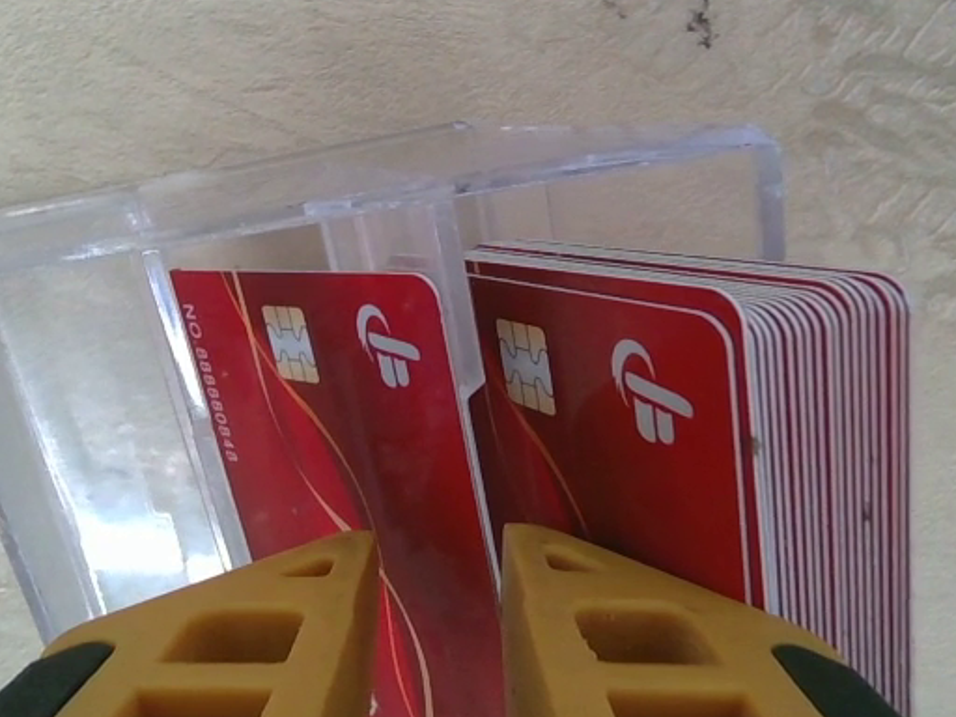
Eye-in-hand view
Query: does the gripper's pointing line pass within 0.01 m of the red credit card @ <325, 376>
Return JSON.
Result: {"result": false}
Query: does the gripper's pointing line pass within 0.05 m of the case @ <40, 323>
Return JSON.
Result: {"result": false}
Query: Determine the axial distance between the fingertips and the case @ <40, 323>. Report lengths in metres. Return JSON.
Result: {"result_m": 0.048}
